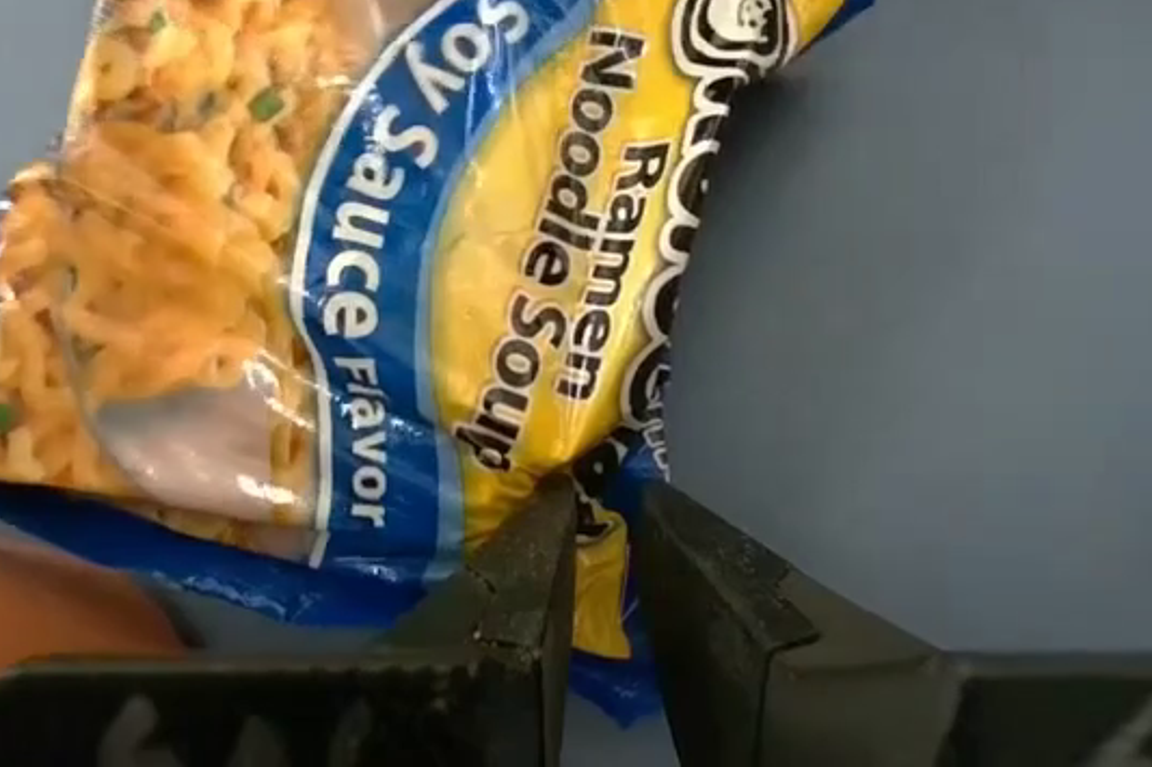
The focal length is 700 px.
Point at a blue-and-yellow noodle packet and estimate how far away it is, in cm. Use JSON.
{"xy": [333, 262], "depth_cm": 9.6}
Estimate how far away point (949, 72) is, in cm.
11.4
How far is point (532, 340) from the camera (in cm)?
9.8
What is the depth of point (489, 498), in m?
0.100
